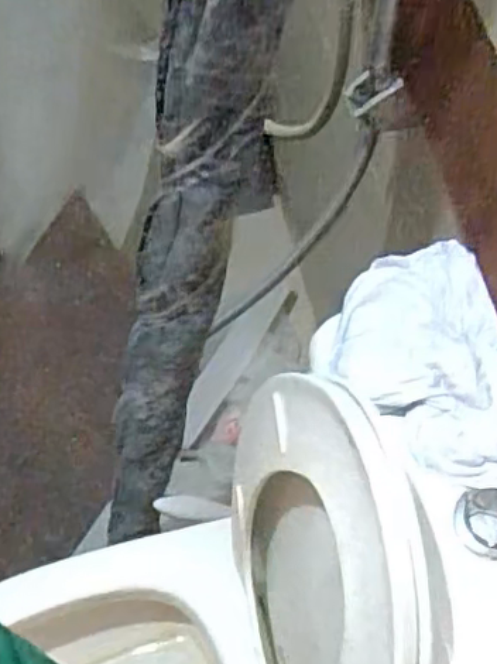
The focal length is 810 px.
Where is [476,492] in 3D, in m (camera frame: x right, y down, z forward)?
(0.150, 0.104, 0.516)

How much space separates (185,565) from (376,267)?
1.441 ft

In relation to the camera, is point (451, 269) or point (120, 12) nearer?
point (451, 269)

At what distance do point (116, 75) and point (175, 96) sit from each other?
1.894ft

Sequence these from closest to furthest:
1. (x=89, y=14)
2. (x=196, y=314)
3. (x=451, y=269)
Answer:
(x=451, y=269) → (x=196, y=314) → (x=89, y=14)

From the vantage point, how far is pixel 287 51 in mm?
922

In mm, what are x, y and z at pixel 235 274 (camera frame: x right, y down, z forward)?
(-13, -58, 913)

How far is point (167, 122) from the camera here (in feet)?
1.889

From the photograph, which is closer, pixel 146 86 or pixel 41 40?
pixel 41 40

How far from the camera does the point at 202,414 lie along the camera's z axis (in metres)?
1.373

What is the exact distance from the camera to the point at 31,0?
3.206ft

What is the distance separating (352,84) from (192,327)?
0.789 feet

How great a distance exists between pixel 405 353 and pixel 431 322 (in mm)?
36

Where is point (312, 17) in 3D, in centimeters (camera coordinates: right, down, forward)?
(6.8, -30.7, 89.1)

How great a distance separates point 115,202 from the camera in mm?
1161

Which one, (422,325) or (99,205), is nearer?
(422,325)

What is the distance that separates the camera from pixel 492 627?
48.6 cm

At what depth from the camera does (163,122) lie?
57.8 cm

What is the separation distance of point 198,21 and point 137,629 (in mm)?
747

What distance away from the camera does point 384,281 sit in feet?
1.984

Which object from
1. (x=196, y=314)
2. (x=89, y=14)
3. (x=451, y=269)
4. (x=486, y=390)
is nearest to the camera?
(x=486, y=390)

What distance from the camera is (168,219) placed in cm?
63.3

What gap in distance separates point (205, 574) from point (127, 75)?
0.623 metres
